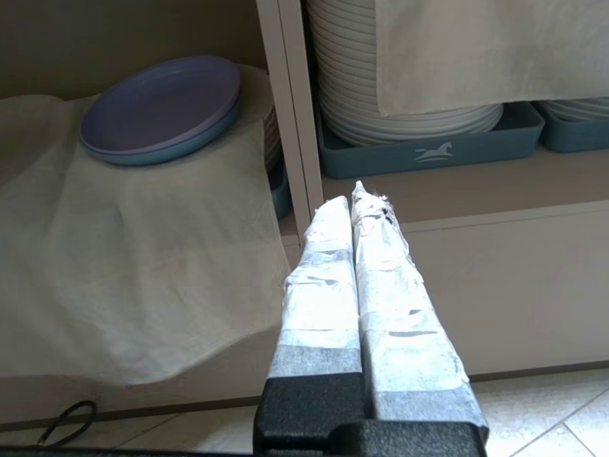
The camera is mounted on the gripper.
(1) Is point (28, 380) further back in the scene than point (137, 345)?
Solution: yes
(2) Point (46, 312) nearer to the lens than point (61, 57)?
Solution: yes
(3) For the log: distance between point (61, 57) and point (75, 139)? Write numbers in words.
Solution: twenty centimetres
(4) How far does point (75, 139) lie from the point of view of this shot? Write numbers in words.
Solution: fifty-two centimetres
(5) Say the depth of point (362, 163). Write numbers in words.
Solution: forty-nine centimetres
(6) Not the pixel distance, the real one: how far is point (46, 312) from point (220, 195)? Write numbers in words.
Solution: twenty-four centimetres
